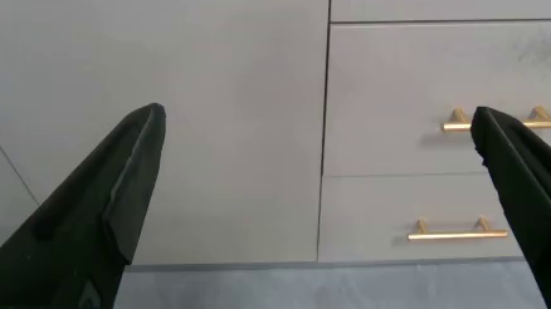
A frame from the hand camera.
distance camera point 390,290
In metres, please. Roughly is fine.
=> 0.75 metres
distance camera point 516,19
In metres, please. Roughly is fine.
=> 0.41 metres
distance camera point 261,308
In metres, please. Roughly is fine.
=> 0.74 metres
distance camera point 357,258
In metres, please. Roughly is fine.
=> 0.78 metres
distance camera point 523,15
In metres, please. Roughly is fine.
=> 0.40 metres
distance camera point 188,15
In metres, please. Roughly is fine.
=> 0.42 metres
